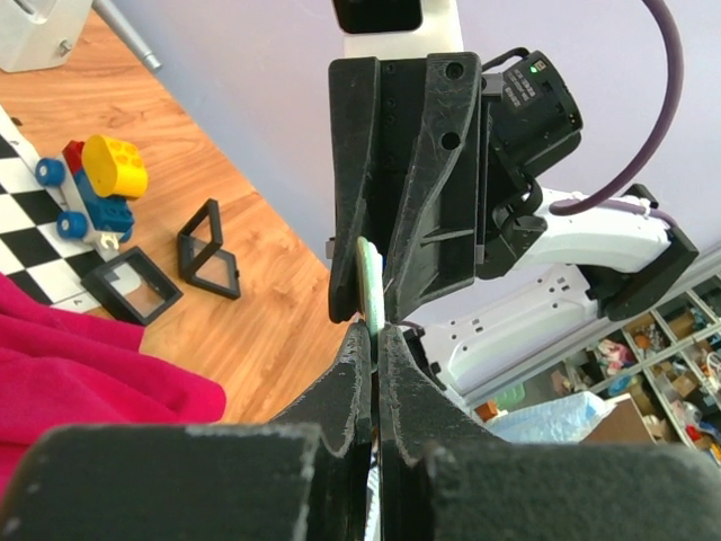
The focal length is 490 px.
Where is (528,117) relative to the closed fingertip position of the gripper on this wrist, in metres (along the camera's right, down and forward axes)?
(0.093, -0.107, 0.129)

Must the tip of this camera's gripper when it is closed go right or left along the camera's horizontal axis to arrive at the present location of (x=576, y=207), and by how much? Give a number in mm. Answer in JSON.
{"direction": "right", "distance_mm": 175}

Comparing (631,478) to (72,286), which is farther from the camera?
(72,286)

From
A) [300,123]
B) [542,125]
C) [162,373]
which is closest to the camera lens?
[542,125]

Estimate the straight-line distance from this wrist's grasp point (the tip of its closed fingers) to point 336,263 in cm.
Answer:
3.4

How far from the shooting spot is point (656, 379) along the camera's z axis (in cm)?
466.0

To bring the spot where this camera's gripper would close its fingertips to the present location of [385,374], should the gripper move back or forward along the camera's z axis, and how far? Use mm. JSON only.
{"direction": "back", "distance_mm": 49}

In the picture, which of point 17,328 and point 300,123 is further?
point 300,123

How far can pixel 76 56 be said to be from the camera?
2.106 ft

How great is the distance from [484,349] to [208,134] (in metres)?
0.60

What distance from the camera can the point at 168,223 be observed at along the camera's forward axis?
1.937 feet

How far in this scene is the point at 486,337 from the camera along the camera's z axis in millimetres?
545

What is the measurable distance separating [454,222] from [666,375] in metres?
5.41

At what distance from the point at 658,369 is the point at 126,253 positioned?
5404 millimetres

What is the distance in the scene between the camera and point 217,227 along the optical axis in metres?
0.54

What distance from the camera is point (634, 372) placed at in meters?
4.76

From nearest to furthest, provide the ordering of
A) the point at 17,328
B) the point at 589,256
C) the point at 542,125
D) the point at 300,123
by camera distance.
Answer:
1. the point at 542,125
2. the point at 17,328
3. the point at 589,256
4. the point at 300,123

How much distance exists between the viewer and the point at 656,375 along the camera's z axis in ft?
15.36

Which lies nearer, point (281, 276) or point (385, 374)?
point (385, 374)

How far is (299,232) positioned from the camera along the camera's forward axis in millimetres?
892

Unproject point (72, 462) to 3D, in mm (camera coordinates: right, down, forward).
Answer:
(-19, 13, 33)

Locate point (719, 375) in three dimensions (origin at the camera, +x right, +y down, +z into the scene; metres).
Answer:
(3.280, 0.962, 4.259)

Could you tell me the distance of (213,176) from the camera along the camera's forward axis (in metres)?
0.73

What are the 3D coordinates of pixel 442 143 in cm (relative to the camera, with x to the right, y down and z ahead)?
(3.3, -5.1, 19.7)

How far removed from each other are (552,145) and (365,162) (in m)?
0.16

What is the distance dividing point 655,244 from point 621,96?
36.1 cm

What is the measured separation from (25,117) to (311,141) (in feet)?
1.35
